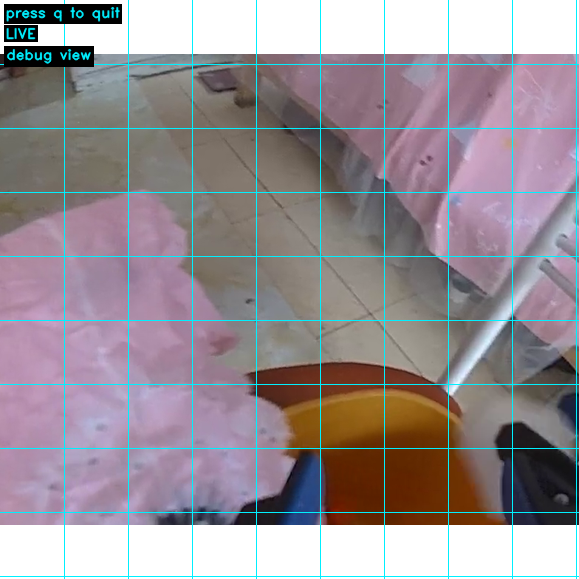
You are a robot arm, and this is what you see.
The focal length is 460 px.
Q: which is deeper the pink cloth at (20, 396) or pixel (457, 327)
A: Pixel (457, 327)
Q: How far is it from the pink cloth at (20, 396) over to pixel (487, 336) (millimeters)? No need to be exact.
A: 528mm
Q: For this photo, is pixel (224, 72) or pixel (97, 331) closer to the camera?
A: Pixel (97, 331)
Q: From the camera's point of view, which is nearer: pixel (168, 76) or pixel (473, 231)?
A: Pixel (473, 231)
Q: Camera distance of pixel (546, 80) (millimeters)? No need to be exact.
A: 885mm
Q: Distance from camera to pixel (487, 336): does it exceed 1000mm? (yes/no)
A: No
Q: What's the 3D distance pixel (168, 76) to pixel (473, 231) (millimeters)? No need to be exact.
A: 1846mm
